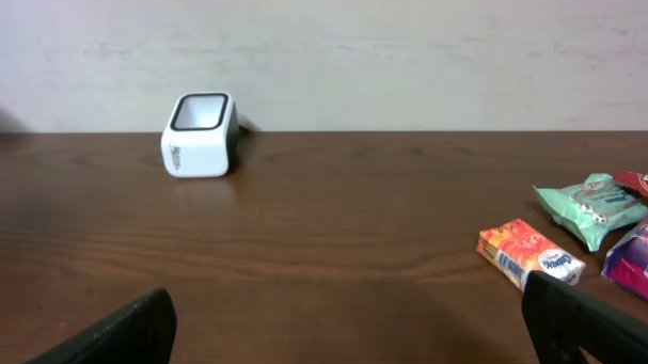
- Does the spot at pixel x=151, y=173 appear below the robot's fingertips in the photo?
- No
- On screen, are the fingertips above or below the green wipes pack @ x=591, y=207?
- Below
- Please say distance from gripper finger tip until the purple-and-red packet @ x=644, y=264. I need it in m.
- 0.318m
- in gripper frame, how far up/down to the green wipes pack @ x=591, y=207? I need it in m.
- Down by 0.097m
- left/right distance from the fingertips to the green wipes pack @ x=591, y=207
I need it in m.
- Right by 0.258m
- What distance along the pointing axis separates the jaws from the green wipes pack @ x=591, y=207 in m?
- 0.241m
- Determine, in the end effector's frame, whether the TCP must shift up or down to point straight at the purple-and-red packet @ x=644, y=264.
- Down
